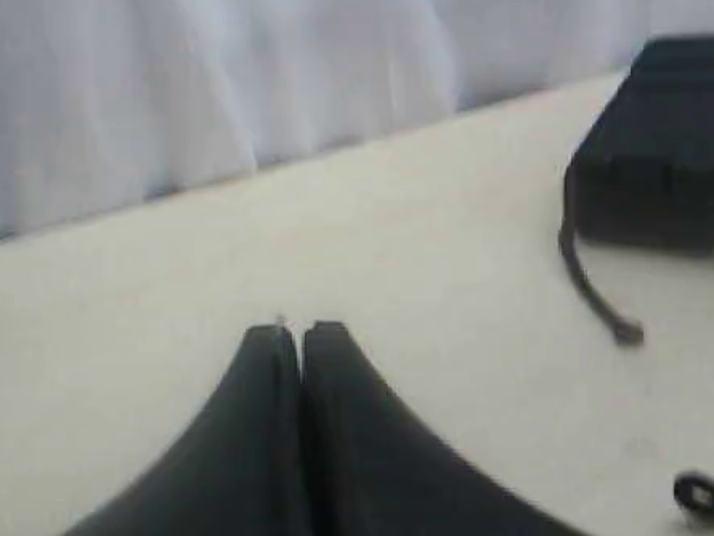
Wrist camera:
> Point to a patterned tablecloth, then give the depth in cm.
I don't see a patterned tablecloth.
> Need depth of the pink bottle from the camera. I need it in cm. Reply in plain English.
I'd need a view that shows the pink bottle, and this one doesn't.
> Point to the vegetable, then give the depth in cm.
The camera can't see the vegetable from here.
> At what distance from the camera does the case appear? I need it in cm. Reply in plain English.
Somewhere near 45.9 centimeters.
